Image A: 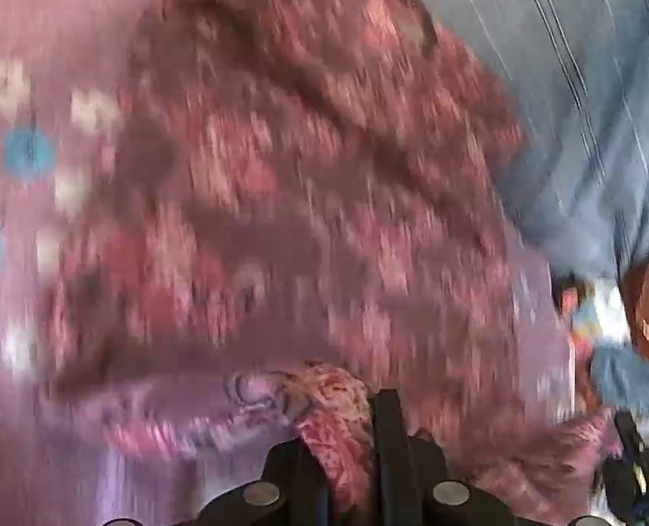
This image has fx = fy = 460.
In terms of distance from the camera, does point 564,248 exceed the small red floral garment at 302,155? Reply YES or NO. YES
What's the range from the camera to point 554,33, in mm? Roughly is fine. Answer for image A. 409
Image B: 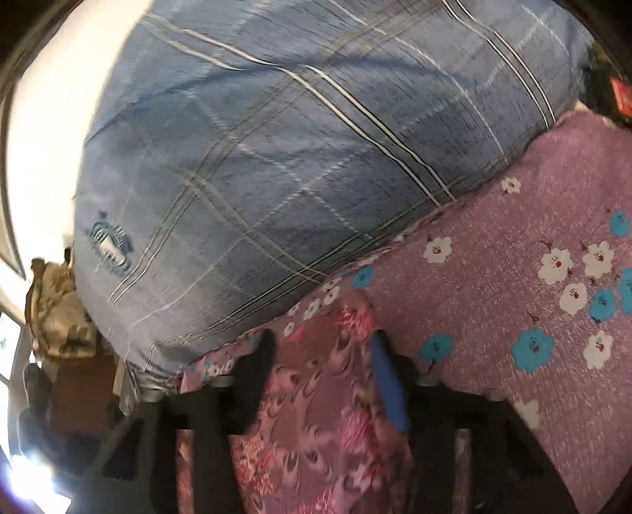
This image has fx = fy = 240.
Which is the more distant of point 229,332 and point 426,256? point 229,332
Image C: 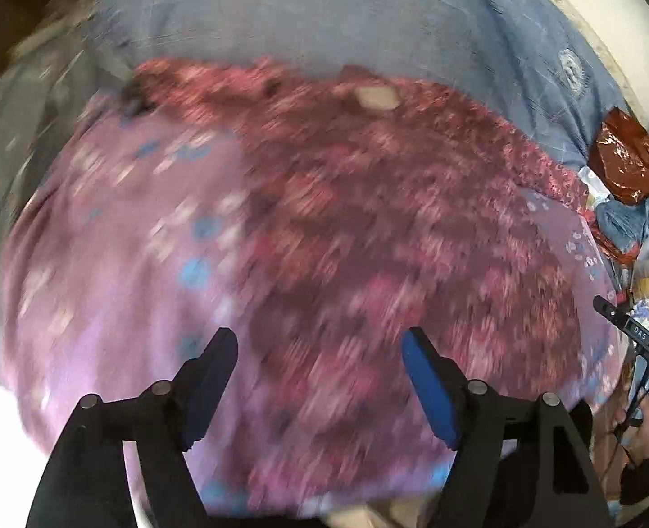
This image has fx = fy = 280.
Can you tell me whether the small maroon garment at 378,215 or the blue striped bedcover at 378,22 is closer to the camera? small maroon garment
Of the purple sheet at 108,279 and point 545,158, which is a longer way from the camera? point 545,158
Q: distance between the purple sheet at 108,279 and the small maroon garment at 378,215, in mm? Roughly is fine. 255
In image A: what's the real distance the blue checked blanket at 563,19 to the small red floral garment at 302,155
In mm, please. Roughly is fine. 359
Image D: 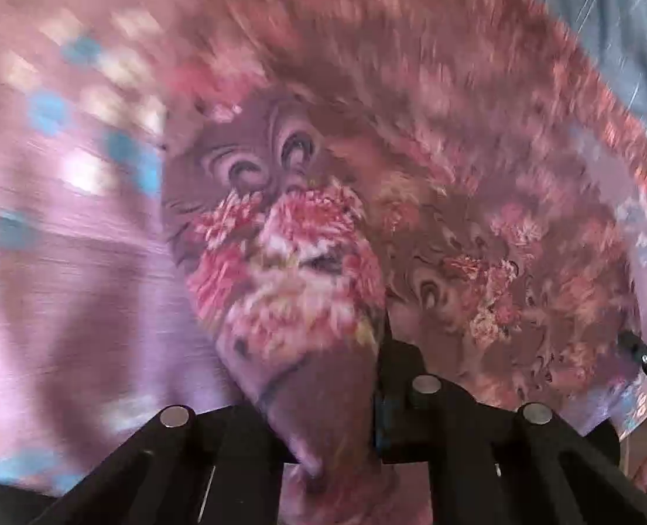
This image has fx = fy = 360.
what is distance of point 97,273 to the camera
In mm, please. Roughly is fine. 142
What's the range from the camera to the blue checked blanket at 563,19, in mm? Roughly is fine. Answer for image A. 398
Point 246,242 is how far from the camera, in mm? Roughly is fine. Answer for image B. 242
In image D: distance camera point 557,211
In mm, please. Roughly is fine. 265
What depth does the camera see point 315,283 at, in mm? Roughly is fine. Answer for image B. 249
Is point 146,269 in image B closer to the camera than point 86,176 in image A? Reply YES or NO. NO
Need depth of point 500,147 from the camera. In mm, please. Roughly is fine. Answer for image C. 454
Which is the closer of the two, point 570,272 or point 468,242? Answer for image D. point 468,242
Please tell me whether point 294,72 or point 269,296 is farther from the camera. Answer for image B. point 269,296
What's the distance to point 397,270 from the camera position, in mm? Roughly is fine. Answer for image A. 319
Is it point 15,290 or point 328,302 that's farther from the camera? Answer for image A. point 328,302
